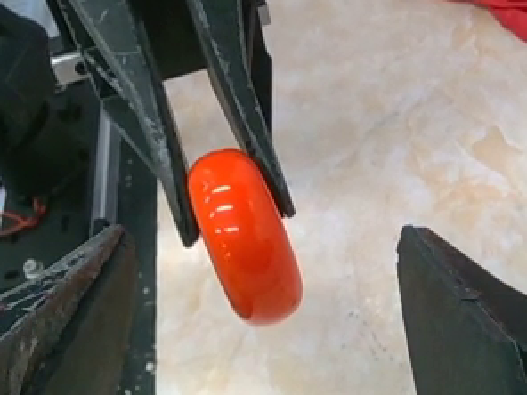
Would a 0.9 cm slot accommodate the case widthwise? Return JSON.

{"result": false}

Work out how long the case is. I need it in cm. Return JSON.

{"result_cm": 4.8}

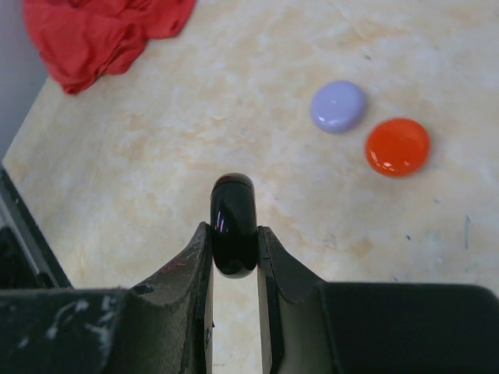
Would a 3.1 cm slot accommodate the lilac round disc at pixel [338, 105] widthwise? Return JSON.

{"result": false}

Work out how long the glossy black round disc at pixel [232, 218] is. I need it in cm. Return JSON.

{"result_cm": 4.4}

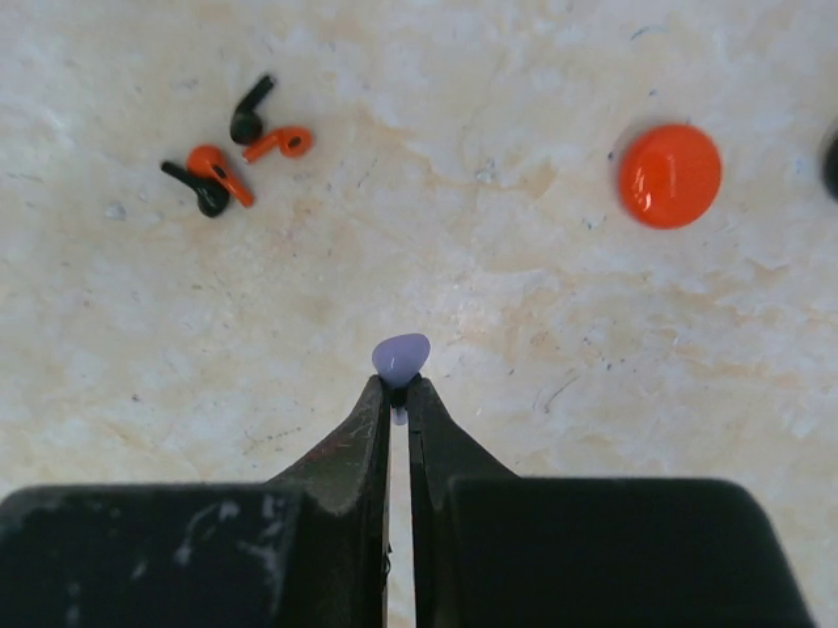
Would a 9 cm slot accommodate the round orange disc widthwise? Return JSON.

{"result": true}

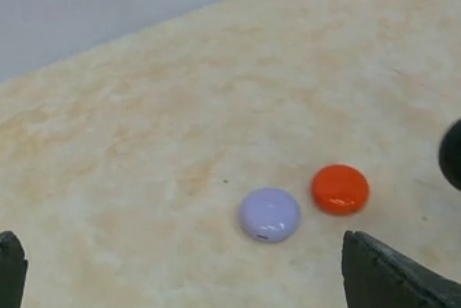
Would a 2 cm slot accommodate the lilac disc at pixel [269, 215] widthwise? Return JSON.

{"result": false}

